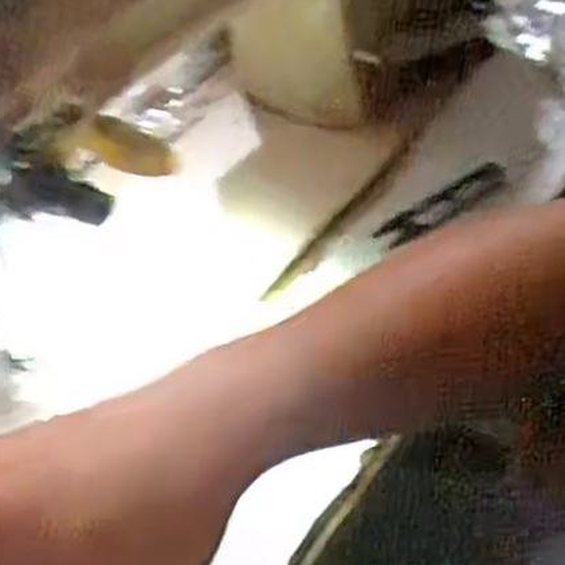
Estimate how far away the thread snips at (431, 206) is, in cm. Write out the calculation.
Edge pixels: (376, 239), (503, 167)
True size ~ 9.6 cm
Size in the image = sqrt((503 - 376)**2 + (239 - 167)**2) = 146 px
Focal length ~ 860 px
Distance from the camera = focal length * true size / size in the image = 860 * 9.6 / 146 = 56.5 cm
